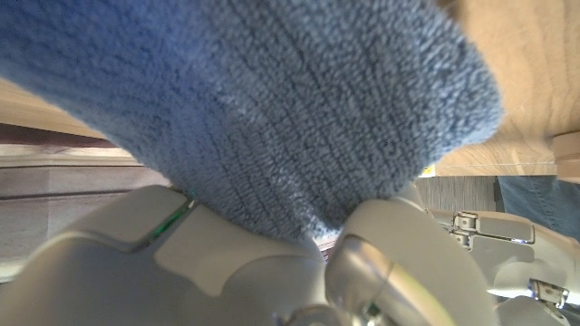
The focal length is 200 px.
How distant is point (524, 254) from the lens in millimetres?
220

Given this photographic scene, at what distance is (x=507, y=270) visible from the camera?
0.739ft

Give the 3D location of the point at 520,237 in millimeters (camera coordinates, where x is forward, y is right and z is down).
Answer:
(224, 261, 72)

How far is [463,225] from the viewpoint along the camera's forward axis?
9.94 inches

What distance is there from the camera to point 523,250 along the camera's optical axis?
221 mm

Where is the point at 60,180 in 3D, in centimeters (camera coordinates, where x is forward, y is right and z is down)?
(35.2, -39.5, 2.1)

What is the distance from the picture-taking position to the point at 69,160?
36.1 cm

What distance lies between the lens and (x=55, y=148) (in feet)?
1.159

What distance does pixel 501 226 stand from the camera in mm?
232

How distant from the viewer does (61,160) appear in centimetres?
35.6

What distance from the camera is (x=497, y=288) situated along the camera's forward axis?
23.3cm
